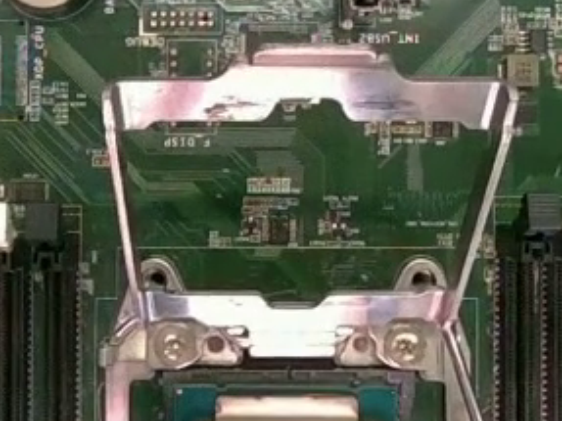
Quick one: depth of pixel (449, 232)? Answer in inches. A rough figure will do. Approx. 7 in.
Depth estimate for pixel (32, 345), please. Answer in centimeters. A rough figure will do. Approx. 16 cm.
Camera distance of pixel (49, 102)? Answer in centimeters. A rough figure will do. Approx. 16 cm.
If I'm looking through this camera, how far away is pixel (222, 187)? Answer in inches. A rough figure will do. Approx. 6 in.
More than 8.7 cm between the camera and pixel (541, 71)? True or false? True.
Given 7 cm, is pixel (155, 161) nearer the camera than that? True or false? False.
